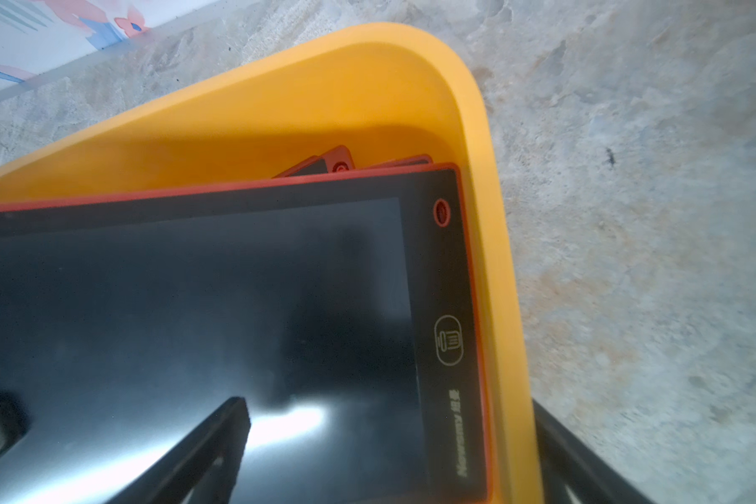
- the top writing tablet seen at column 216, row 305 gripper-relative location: left: 62 millimeters, up: 26 millimeters, forward: 21 millimeters
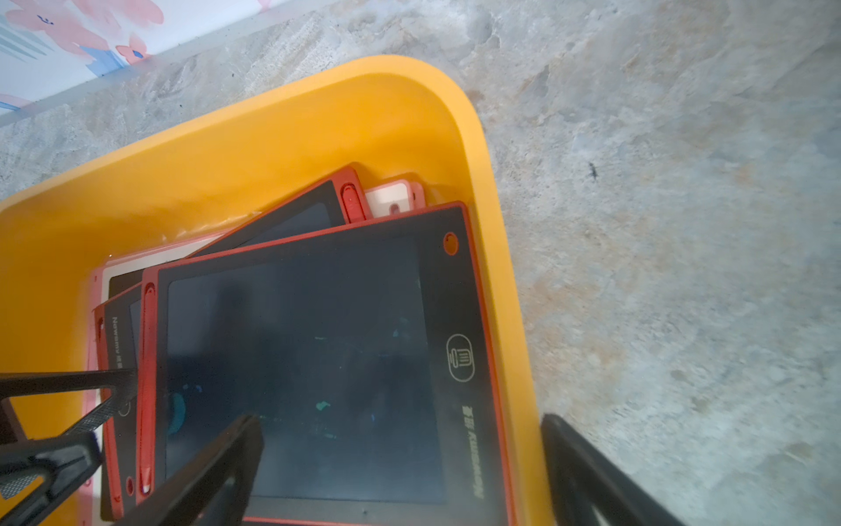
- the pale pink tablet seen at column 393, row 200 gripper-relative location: left: 8 millimeters, up: 42 millimeters, forward: 106 millimeters
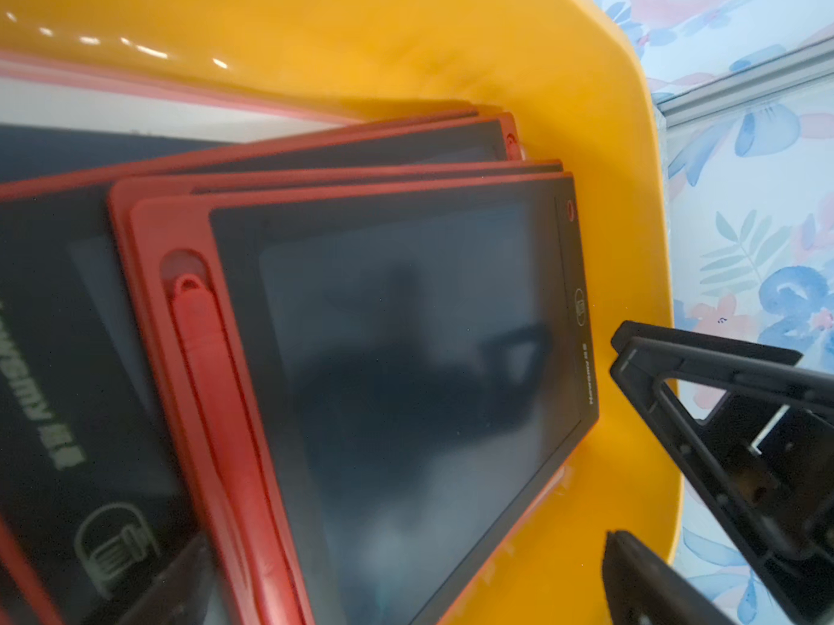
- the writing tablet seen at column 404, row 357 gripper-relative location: left: 2 millimeters, up: 17 millimeters, forward: 52 millimeters
